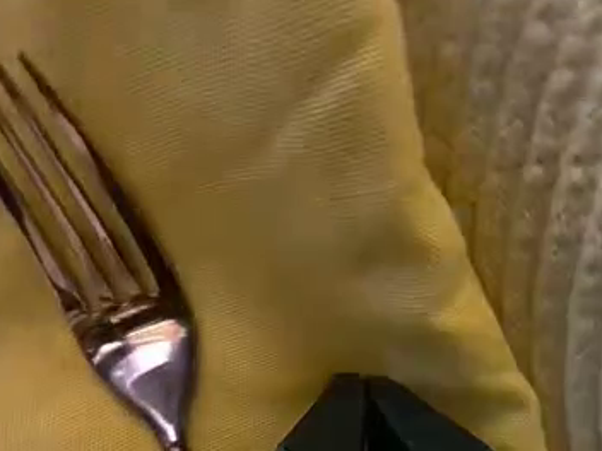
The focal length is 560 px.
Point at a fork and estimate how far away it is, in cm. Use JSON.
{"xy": [127, 315], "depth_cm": 10.6}
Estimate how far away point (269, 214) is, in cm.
9.8
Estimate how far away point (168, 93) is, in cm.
9.7
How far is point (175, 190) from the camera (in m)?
0.102
